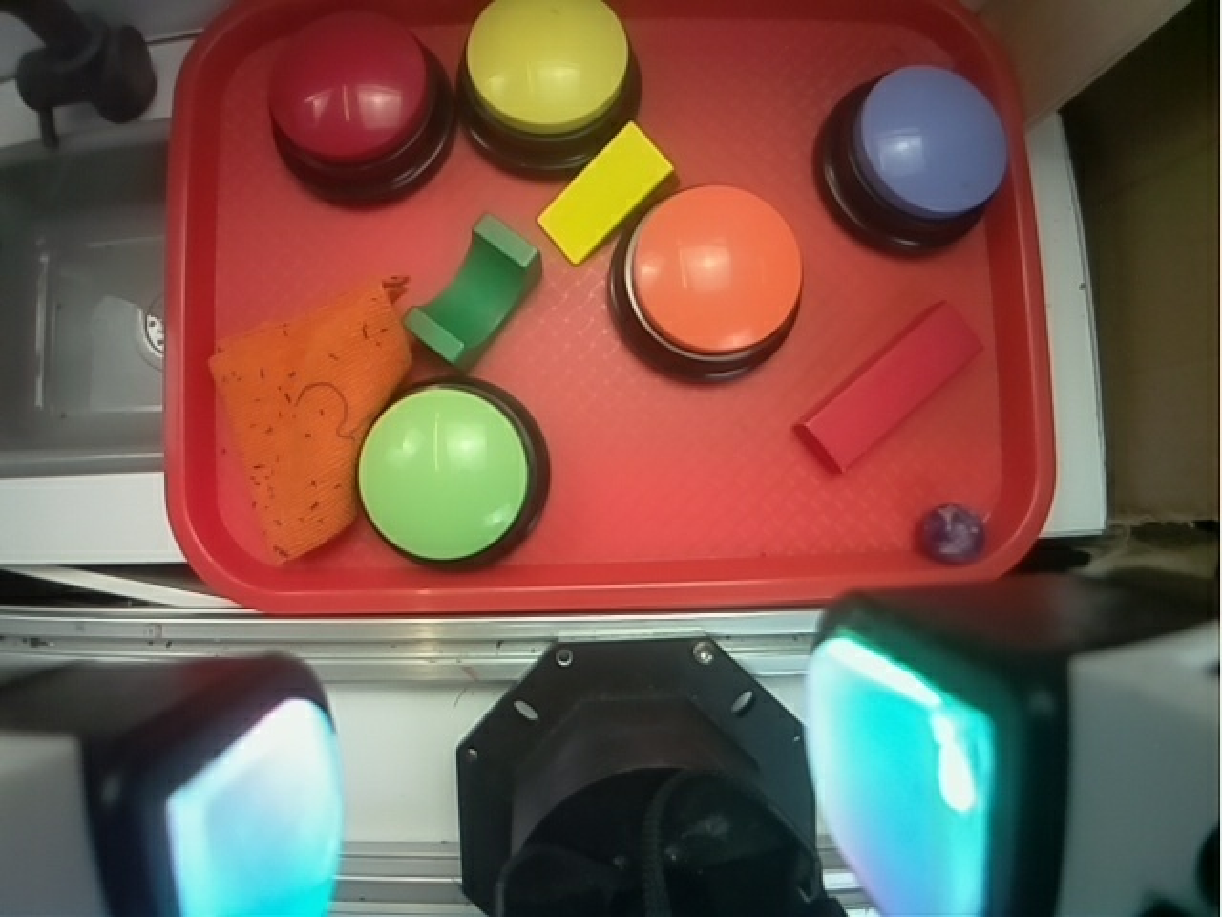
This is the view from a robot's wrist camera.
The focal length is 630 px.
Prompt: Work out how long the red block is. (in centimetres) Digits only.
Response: 9.5

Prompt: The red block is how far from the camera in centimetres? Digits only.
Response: 28.2

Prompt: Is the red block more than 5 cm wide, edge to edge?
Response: no

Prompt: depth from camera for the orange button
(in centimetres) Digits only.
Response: 26.1

